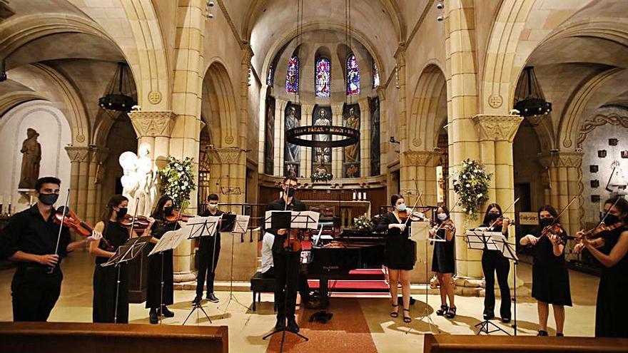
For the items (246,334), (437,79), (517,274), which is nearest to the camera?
(246,334)

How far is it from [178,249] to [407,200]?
789 cm

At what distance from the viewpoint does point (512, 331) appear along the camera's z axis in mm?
4445

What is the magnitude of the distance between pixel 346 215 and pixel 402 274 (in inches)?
527

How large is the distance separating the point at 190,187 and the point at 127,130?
32.2 feet

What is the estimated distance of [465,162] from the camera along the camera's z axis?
6727 millimetres

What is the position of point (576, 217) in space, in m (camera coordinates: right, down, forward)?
(9.30, 1.44, 12.20)

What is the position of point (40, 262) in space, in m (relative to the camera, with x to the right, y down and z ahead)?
(-2.27, 0.72, 2.86)

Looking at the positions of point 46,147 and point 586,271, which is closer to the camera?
point 586,271

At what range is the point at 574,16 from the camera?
7.38 metres

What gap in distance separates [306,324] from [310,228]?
1.54 metres

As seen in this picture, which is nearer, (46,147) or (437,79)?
(437,79)

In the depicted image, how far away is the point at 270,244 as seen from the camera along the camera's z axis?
5.21m

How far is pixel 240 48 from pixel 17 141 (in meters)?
10.0

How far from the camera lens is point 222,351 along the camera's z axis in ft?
6.33

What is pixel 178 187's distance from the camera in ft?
21.8

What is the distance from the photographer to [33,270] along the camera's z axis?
9.53 ft

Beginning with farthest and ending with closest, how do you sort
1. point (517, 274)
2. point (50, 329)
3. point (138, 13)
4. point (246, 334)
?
point (517, 274) → point (138, 13) → point (246, 334) → point (50, 329)

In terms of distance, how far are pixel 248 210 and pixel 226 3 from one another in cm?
747

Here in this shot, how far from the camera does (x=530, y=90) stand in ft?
33.2

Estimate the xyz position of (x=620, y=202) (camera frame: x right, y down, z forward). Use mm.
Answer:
(2732, 235, 3068)

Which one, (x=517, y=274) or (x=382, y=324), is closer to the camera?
(x=382, y=324)

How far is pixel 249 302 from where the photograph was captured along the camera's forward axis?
5762 millimetres
